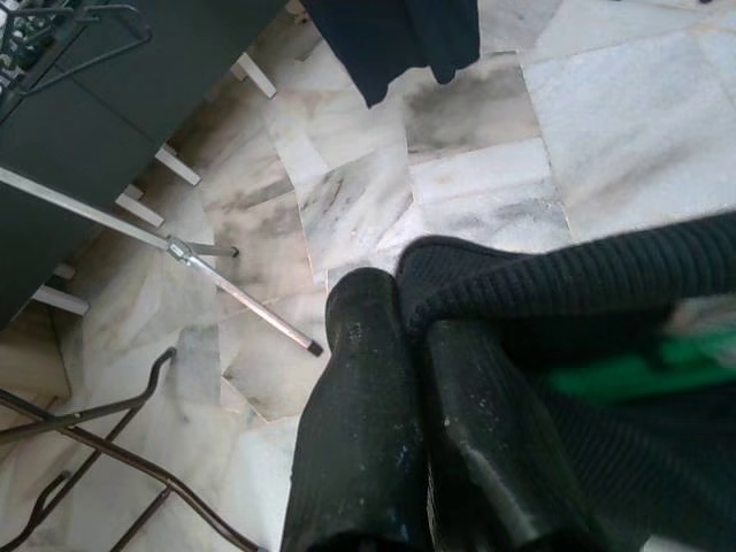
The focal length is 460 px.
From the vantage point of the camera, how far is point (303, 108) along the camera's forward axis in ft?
4.425

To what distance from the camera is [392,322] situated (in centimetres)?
7.3

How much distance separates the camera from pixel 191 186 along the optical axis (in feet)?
4.782

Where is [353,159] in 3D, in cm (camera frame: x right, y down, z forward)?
(-3.8, -29.8, 116.6)

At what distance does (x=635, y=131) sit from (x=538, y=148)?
17.1 cm

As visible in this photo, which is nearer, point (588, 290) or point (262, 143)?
point (588, 290)

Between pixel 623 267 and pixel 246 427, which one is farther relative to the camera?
pixel 246 427

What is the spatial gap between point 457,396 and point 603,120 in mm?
999

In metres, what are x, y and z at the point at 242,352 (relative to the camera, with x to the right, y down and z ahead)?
(-0.295, 0.173, 1.082)

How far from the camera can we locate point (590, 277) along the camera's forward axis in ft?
0.222

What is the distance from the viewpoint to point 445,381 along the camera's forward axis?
6.2cm

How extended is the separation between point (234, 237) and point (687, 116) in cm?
104.9

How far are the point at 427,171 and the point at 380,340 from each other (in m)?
1.010

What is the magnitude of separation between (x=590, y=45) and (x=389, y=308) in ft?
3.681

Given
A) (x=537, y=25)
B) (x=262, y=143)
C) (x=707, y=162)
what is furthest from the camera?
(x=262, y=143)

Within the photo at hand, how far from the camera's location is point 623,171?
2.755ft

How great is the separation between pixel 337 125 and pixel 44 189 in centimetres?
75.2

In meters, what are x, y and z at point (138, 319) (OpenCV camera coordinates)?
(-0.656, 0.117, 1.318)

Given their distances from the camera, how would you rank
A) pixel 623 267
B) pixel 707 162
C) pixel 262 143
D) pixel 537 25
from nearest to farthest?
1. pixel 623 267
2. pixel 707 162
3. pixel 537 25
4. pixel 262 143

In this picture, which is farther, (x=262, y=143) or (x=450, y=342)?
(x=262, y=143)

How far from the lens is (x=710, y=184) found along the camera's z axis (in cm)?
77.4

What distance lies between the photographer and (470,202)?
955 millimetres

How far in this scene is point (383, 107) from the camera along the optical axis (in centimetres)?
119.3
